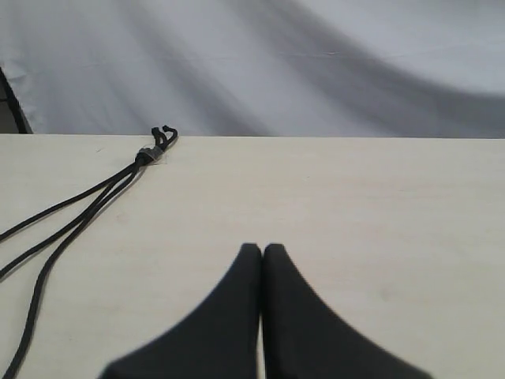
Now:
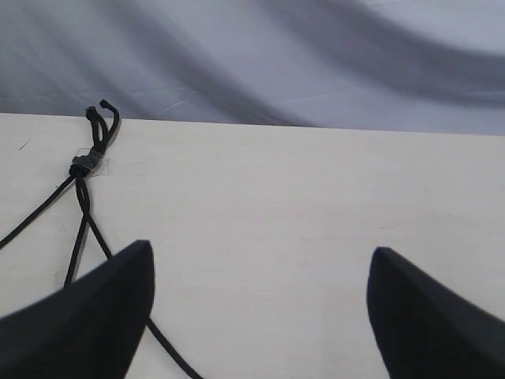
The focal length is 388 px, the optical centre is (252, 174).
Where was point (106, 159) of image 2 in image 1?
[165, 155]
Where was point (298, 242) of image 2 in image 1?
[328, 198]
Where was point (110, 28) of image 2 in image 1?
[172, 94]
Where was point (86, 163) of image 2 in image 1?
[150, 153]
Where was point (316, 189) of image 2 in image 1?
[344, 169]
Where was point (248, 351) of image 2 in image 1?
hidden
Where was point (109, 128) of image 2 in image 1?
[168, 138]
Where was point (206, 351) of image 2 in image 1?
hidden
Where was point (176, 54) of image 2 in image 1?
[224, 113]
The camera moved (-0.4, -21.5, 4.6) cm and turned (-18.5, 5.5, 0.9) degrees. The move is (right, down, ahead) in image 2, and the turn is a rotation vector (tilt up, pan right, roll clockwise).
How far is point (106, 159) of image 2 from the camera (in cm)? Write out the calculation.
Same point in image 1: (165, 155)
Lens distortion: small
Without the rotation = (165, 155) rotated by (18.5, -5.5, -0.9) degrees = (115, 22)
Parallax in y = 22 − 159 = -137 px
Pixels from centre = 22 − 174 = -152 px
Depth = (focal length × move down − pixels from centre × move ahead) ÷ parallax = (388 × (-21.5) − (-152) × 4.6) ÷ (-137) = (-8342 − (-699.2)) ÷ (-137) = -7642.8 ÷ (-137) = 55.8 cm
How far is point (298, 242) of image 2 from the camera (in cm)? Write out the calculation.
Same point in image 1: (328, 198)
Lens distortion: small
Without the rotation = (328, 198) rotated by (18.5, -5.5, -0.9) degrees = (291, 70)
Parallax in y = 70 − 242 = -172 px
Pixels from centre = 70 − 174 = -104 px
Depth = (focal length × move down − pixels from centre × move ahead) ÷ parallax = (388 × (-21.5) − (-104) × 4.6) ÷ (-172) = (-8342 − (-478.4)) ÷ (-172) = -7863.6 ÷ (-172) = 45.7 cm
